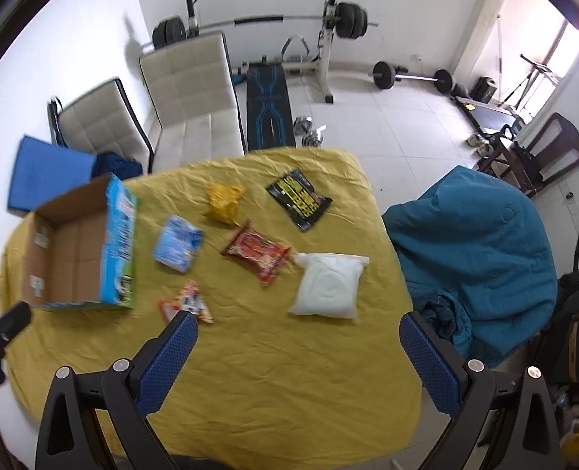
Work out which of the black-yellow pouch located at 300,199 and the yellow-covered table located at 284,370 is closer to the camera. the yellow-covered table
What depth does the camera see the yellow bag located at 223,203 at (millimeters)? 441 millimeters
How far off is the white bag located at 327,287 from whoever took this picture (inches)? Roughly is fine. 14 inches
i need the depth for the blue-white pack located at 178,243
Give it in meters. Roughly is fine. 0.41 meters
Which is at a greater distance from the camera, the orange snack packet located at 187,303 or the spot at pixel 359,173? the spot at pixel 359,173
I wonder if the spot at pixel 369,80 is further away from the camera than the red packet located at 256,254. yes
